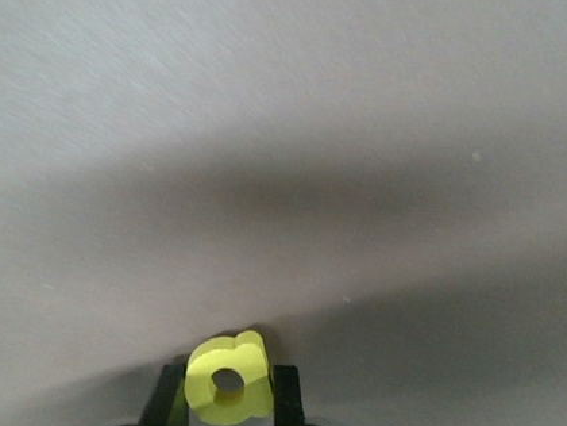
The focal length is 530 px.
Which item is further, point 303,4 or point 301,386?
point 301,386

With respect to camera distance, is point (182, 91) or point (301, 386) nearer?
point (182, 91)

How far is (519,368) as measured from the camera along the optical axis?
0.176 m

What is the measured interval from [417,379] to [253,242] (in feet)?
0.233

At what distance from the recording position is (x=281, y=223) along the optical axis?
159 millimetres

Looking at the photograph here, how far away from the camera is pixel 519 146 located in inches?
6.38

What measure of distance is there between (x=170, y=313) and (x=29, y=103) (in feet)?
0.243

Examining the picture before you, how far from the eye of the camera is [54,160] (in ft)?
0.487

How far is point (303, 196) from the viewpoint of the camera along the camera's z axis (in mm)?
158

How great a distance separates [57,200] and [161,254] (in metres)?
0.034

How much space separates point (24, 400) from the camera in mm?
161

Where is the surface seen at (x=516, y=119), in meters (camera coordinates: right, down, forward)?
(0.070, -0.028, 0.160)

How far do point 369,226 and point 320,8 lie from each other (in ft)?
0.216

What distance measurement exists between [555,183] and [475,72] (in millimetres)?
44

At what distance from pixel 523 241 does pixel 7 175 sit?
0.158 m

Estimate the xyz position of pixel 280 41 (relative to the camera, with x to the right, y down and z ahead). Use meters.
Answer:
(-0.001, -0.049, 0.149)

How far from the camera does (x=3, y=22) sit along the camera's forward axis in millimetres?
140

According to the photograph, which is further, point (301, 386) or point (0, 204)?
point (301, 386)

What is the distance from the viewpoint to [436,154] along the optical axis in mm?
160

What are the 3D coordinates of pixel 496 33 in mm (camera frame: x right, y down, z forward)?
(63, -53, 155)

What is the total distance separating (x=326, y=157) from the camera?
0.514 ft
